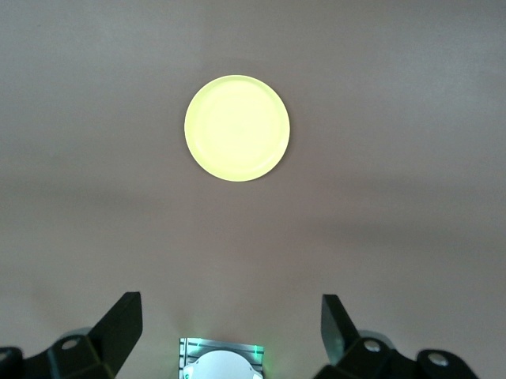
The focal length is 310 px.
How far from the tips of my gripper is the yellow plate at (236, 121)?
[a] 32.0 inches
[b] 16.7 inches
b
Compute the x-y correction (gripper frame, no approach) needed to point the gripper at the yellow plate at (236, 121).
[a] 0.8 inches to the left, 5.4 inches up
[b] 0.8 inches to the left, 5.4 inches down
a
